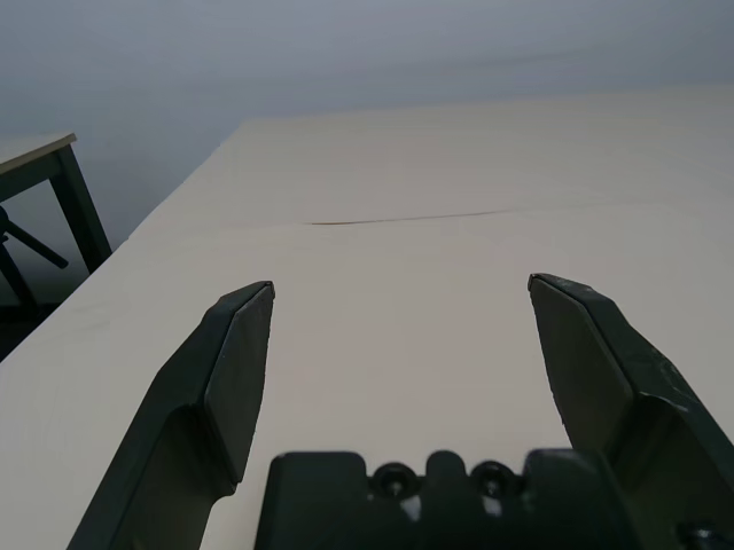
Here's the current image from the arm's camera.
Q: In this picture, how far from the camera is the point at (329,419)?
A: It's roughly 23.4 cm from the lens.
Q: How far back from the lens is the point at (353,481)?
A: About 6.6 cm from the camera.
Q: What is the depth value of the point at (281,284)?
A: It's about 36.1 cm away.
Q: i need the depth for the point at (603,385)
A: It's 8.8 cm away.
